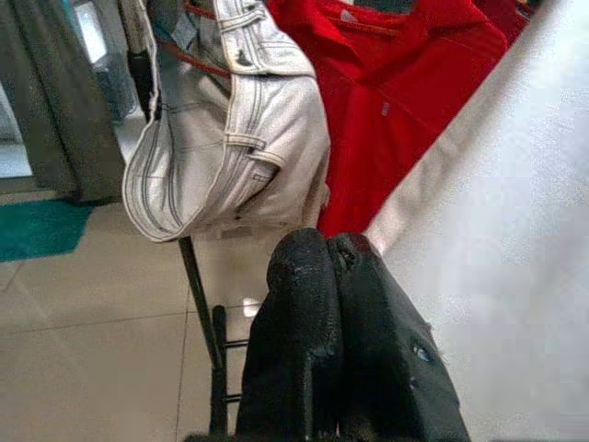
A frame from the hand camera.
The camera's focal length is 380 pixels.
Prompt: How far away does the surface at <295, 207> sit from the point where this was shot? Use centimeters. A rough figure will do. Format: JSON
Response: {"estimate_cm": 53}

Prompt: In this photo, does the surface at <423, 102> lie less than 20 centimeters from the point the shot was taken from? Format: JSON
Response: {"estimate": false}

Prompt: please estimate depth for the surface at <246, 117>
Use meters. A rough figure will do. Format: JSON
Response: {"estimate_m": 0.40}

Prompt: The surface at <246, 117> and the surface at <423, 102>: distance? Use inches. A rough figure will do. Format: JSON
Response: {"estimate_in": 9}

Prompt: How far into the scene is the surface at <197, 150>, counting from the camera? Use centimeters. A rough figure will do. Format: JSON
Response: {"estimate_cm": 62}

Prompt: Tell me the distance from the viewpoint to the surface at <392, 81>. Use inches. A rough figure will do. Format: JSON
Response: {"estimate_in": 19}

